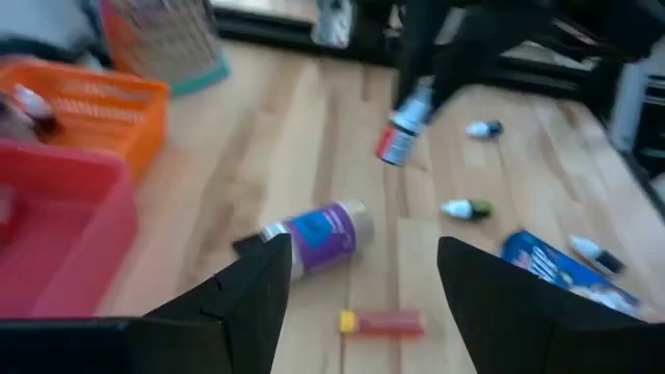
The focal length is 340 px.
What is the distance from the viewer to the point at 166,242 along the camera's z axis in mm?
287

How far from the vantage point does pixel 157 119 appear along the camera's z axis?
328 mm

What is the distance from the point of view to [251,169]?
352 mm

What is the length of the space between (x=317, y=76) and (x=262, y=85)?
0.081 meters

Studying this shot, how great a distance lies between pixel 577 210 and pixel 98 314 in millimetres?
474

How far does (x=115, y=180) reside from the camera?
0.869 feet

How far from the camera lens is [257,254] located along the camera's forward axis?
0.090m

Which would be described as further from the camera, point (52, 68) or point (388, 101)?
point (388, 101)

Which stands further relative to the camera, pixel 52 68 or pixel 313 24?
pixel 313 24

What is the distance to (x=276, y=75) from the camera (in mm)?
466

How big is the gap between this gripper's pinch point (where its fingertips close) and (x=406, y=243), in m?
0.220

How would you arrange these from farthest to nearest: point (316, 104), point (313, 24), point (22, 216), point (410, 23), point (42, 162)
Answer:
point (313, 24) > point (316, 104) > point (22, 216) > point (42, 162) > point (410, 23)

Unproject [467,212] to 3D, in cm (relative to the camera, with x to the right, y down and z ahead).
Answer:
(13.2, 2.3, 33.7)

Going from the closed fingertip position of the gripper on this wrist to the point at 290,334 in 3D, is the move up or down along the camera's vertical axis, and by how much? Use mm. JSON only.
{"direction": "down", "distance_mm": 90}

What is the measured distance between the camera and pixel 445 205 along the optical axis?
358 mm

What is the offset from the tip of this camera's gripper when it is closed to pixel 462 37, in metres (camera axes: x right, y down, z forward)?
(0.058, -0.101, 0.070)

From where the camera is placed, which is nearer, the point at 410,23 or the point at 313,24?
the point at 410,23

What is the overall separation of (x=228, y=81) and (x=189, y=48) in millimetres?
62

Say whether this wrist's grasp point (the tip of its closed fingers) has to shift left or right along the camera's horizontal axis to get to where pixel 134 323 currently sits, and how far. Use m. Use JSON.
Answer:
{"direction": "left", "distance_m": 0.032}

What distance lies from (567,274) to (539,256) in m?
0.024

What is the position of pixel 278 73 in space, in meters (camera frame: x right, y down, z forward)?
(-0.079, -0.163, 0.469)

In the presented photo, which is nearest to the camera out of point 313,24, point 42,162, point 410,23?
point 410,23

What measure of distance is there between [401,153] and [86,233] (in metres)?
0.205

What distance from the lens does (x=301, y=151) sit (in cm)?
38.0

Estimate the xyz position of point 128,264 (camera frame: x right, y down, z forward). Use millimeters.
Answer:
(-168, 60, 270)

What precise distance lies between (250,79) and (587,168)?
17.95 inches

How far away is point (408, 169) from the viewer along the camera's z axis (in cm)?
38.4
